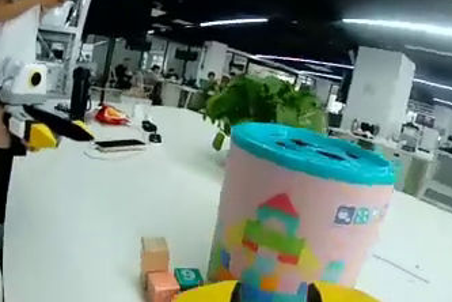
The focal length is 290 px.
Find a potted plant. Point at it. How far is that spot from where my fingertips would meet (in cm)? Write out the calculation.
Where the fingertips would meet: at (288, 271), depth ~ 12.8 cm
Potted plant: at (249, 98), depth ~ 74.2 cm
Forward = object depth - fingertip depth = 74.2 - 12.8 = 61.4 cm
Right of the fingertips ~ -5.3 cm
Down from the fingertips ~ -20.5 cm
Total distance = sqrt(forward**2 + right**2 + down**2) = sqrt(61.4**2 + (-5.3)**2 + (-20.5)**2) = 64.9 cm
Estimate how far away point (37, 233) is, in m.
0.309
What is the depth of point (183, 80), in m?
6.367
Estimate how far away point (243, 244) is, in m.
0.278
